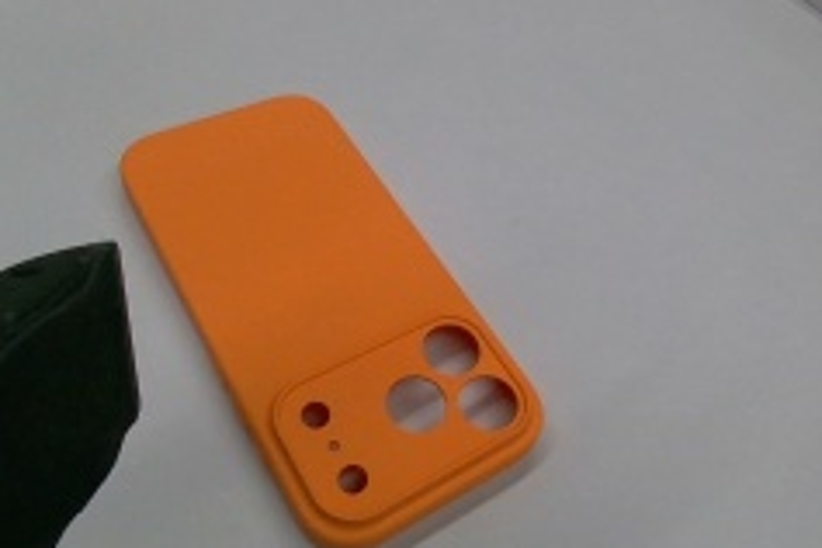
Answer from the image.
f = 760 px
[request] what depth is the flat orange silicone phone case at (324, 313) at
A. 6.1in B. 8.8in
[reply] B
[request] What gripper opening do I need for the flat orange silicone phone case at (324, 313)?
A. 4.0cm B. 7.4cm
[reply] B
